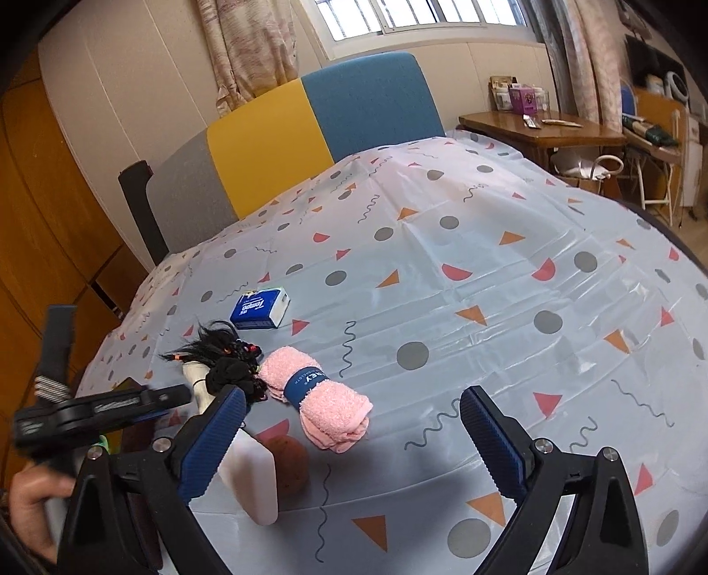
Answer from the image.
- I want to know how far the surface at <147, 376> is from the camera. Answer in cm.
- Roughly 36.4cm
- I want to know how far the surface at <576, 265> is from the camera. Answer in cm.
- Roughly 22.9cm
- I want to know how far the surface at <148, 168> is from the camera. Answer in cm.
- Roughly 85.3cm
